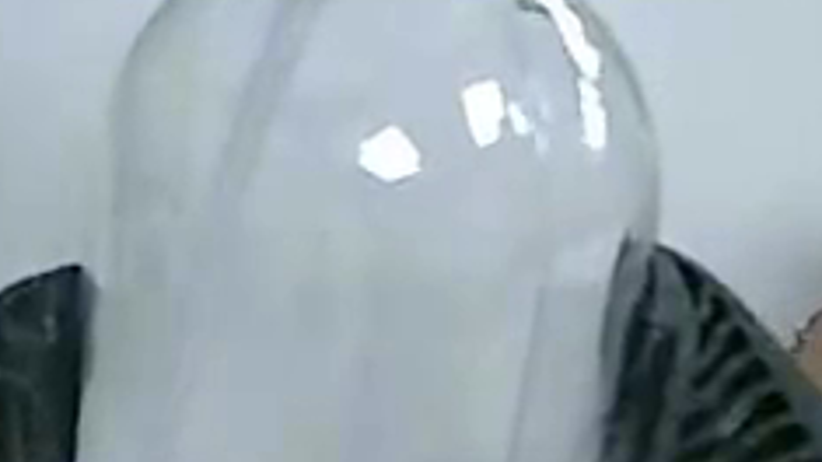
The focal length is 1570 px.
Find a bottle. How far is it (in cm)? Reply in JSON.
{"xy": [383, 225], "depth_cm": 11.5}
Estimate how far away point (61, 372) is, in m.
0.124
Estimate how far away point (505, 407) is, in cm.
12.3
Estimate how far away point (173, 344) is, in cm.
12.1
